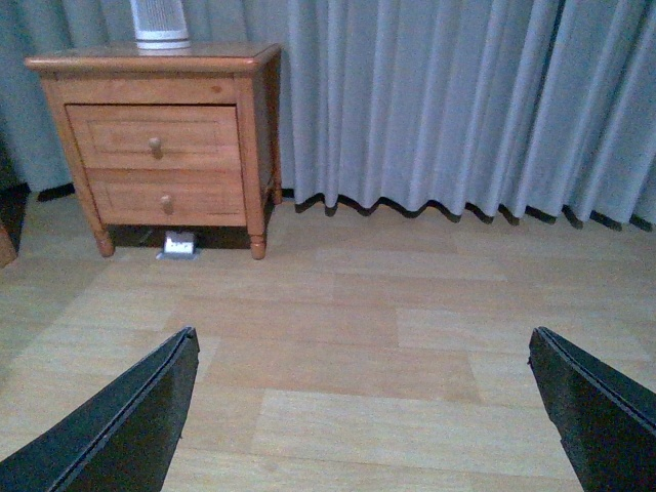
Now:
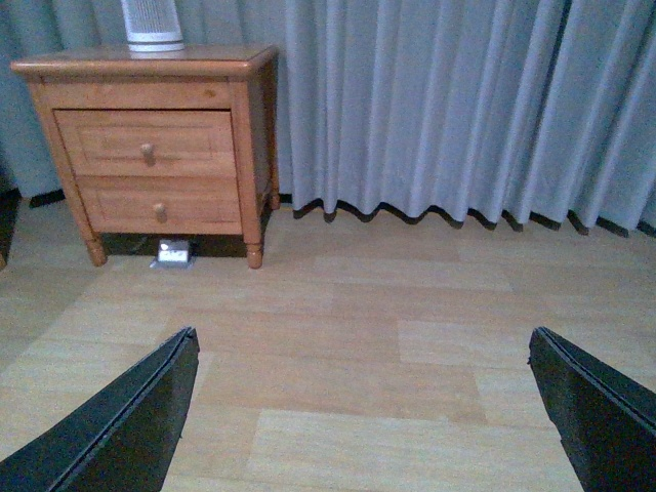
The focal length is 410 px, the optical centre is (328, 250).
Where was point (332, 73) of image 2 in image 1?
[332, 72]
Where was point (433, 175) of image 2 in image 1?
[433, 175]
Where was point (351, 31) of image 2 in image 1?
[350, 30]
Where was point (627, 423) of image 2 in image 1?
on the gripper
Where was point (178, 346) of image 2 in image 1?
on the gripper
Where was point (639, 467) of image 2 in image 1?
on the gripper
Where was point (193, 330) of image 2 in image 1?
on the gripper
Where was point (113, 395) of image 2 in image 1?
on the gripper
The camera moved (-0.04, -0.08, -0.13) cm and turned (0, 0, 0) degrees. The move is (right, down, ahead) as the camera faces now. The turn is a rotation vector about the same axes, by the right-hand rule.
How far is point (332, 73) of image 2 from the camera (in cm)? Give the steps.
In image 1: (332, 72)
Lens distortion: small
Without the rotation = (332, 72) rotated by (0, 0, 0) degrees = (332, 72)
Parallax in y = 72 - 73 = -1 px, too small to triangulate
Depth by eye: about 105.9 cm
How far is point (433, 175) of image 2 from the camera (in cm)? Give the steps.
In image 1: (433, 175)
Lens distortion: small
Without the rotation = (433, 175) rotated by (0, 0, 0) degrees = (433, 175)
Parallax in x = 433 - 433 = 0 px, too small to triangulate
Depth by eye: about 121.2 cm
